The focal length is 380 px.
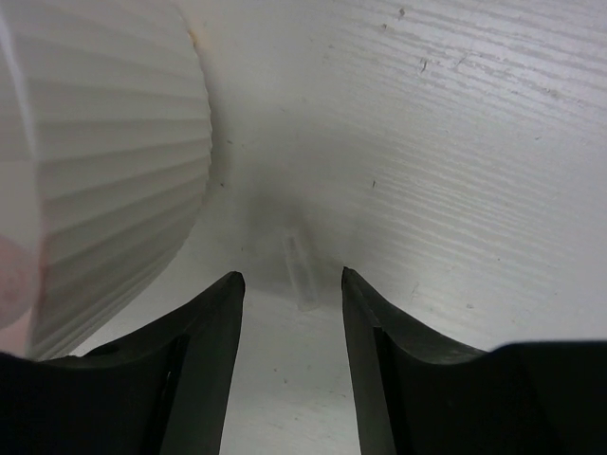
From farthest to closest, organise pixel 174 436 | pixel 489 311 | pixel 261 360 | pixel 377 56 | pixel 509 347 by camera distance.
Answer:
pixel 261 360
pixel 489 311
pixel 377 56
pixel 174 436
pixel 509 347

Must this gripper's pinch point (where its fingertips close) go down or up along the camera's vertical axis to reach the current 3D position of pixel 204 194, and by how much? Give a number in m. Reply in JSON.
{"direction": "up", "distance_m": 0.034}

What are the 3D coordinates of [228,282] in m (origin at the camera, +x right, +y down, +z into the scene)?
(-0.026, 0.017, 0.126)

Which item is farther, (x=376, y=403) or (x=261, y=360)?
(x=261, y=360)

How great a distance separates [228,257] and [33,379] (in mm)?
119

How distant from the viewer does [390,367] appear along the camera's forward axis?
67mm

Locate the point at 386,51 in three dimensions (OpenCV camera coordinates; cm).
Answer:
(2.8, -6.1, 12.7)

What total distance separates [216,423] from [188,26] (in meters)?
0.13

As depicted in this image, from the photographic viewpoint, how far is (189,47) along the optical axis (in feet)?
0.41

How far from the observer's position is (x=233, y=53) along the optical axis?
13.5cm

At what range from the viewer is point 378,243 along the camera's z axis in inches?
5.80

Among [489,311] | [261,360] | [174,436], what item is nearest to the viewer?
[174,436]

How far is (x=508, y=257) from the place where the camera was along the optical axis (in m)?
0.14

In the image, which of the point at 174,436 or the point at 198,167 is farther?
the point at 198,167

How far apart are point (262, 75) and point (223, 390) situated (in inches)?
4.25

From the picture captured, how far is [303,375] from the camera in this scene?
0.17 m

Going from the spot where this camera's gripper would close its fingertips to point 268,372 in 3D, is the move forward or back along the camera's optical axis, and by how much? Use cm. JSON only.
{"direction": "forward", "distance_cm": 2.5}

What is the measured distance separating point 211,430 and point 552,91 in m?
0.15

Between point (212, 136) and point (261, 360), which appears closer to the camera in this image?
point (212, 136)

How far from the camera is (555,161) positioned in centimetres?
12.9

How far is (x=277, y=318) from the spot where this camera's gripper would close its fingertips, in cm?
2.6

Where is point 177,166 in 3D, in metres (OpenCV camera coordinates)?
(-0.039, -0.019, 0.113)

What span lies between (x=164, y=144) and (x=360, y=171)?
0.07m

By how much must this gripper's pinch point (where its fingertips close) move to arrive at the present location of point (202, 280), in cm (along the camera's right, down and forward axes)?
(-4.0, 0.3, 1.6)

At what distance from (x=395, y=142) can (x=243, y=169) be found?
0.192 ft

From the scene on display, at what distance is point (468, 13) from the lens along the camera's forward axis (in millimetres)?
120

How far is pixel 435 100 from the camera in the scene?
0.13 m
